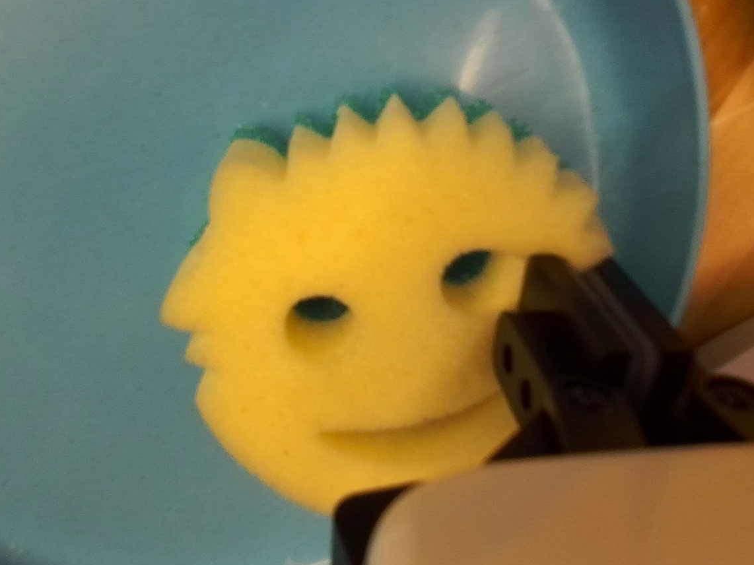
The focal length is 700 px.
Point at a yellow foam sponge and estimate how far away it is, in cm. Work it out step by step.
Location: (346, 284)
Endpoints: (265, 482), (464, 116)
Span in pixels = √((464 - 265)² + (482 - 116)²) = 417 px
True span ≈ 9.6 cm
Depth = focal length · true span / span in pixels = 700 · 9.6 / 417 = 16.1 cm
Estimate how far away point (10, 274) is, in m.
0.185
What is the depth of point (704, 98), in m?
0.155
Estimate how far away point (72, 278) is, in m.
0.187
